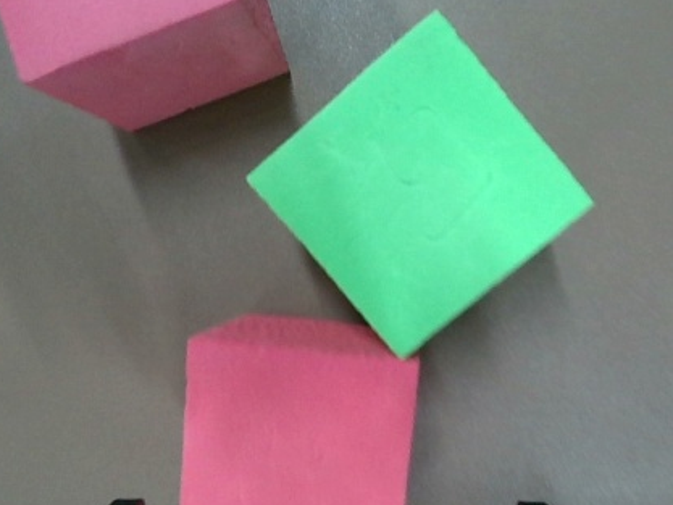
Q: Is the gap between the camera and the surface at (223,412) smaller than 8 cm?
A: No
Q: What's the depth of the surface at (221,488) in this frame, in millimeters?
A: 160 mm
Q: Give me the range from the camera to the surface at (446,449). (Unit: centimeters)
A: 21 cm
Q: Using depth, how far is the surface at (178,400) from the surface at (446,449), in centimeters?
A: 10 cm
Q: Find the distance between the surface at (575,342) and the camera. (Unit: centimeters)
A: 21 cm
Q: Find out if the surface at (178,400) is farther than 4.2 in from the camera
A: Yes
